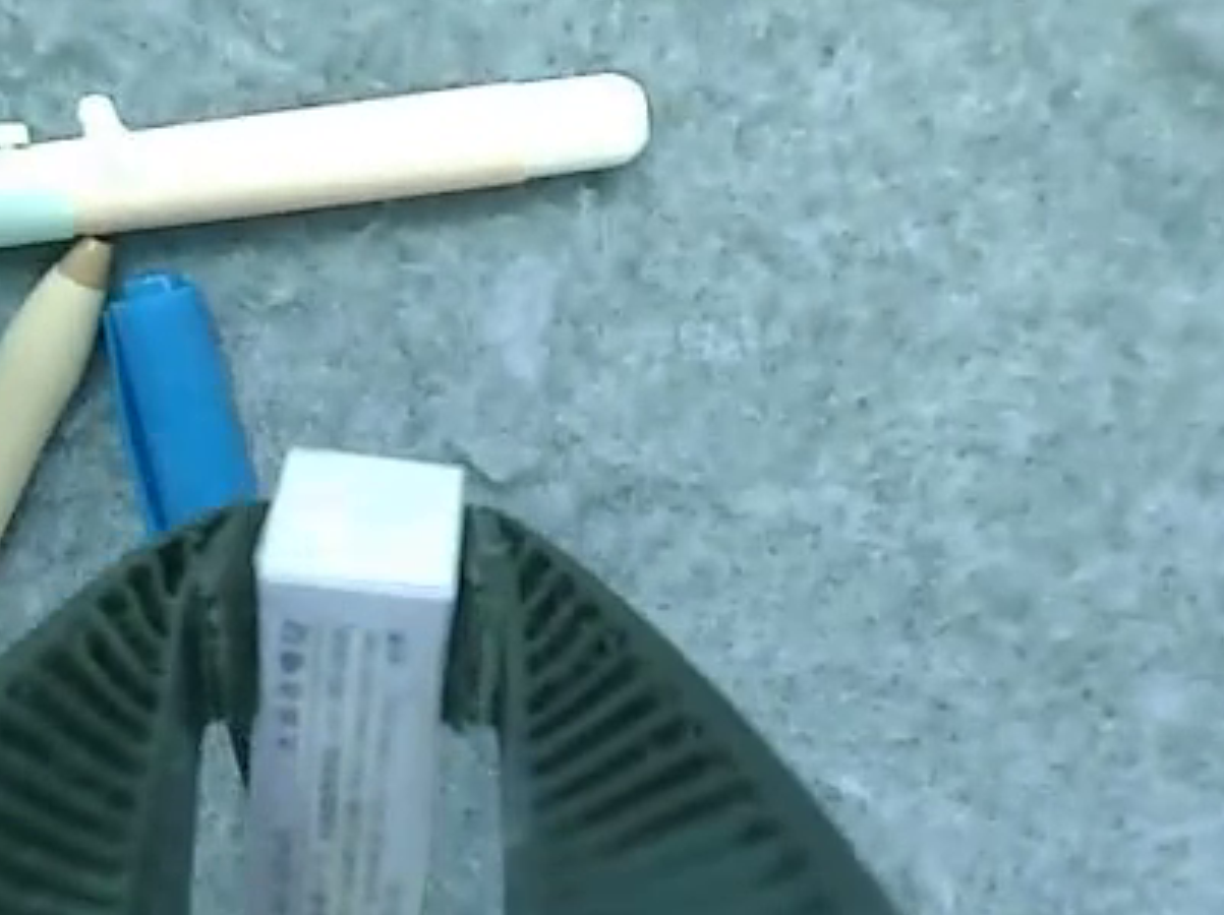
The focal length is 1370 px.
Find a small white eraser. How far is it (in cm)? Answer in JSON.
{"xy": [346, 745], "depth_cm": 12.0}
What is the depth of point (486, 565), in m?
0.12
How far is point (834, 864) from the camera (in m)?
0.09
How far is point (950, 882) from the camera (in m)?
0.18
